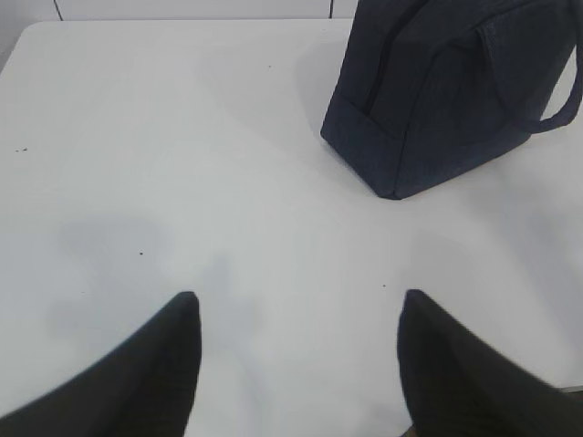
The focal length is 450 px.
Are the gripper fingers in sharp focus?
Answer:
No, they are blurry, while the surface farther away looks sharper.
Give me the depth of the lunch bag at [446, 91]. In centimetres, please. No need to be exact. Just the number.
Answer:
38
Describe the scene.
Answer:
A dark fabric bag or bin with a strap or handle rests on a mostly bare white surface, cut off by the top of the photo. Two dark, blurry gripper fingers reach in from the bottom edge. A little of something brownish shows at the bottom, past the edge of the surface.
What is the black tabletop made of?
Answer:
The tabletop is white, not black; its material isn't clear.
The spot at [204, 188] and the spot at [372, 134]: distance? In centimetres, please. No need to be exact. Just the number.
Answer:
18
